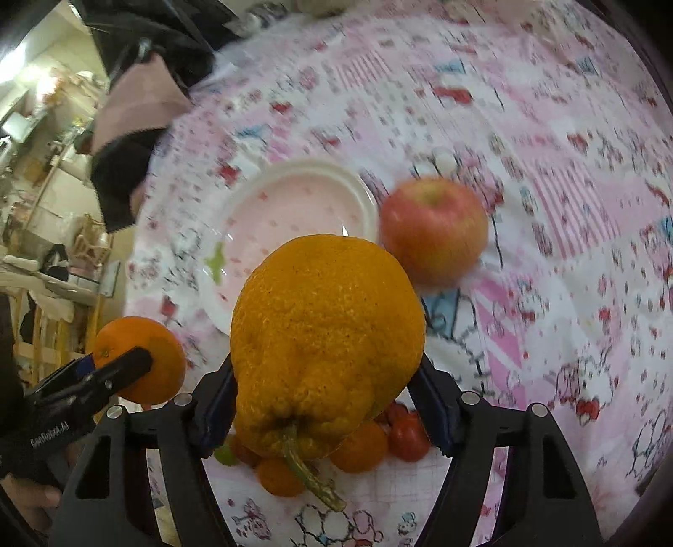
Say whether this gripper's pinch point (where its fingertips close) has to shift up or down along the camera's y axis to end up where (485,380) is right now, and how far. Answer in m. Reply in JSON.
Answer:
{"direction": "down", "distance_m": 0.037}

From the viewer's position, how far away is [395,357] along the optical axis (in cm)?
7.2

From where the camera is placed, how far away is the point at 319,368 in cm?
6.4

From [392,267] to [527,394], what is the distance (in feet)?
0.527

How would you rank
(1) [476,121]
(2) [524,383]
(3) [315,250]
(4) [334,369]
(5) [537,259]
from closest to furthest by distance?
(4) [334,369] → (3) [315,250] → (2) [524,383] → (5) [537,259] → (1) [476,121]

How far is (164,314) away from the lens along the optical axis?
0.295 metres

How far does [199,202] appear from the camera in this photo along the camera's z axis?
33.9 cm

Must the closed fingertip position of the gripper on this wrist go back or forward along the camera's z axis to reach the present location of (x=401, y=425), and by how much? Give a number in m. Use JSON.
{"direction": "forward", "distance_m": 0.029}

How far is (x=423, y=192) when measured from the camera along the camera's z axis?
166mm

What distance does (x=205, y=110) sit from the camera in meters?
0.435

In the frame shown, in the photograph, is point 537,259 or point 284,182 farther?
point 284,182

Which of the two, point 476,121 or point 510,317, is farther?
point 476,121

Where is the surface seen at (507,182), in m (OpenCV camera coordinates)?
(0.167, -0.089, 0.183)

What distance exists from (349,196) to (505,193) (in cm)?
15.0

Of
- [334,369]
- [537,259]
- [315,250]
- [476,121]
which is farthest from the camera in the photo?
[476,121]

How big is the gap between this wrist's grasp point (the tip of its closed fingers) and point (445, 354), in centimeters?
10.1

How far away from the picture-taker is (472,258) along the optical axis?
154 mm

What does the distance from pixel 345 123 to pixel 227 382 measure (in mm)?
322

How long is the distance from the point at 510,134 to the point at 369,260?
0.254 meters

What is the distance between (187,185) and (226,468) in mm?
409

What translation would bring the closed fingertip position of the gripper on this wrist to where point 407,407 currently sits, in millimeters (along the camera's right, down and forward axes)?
(61, 60, 44)

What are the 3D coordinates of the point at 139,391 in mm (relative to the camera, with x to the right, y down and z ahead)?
(-129, 77, 132)

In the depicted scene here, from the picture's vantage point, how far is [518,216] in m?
0.176

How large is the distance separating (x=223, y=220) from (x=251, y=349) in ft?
0.825

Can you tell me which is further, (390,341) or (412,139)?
(412,139)

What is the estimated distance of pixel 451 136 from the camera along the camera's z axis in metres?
0.223

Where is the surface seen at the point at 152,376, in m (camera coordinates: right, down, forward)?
(-0.119, 0.066, 0.139)
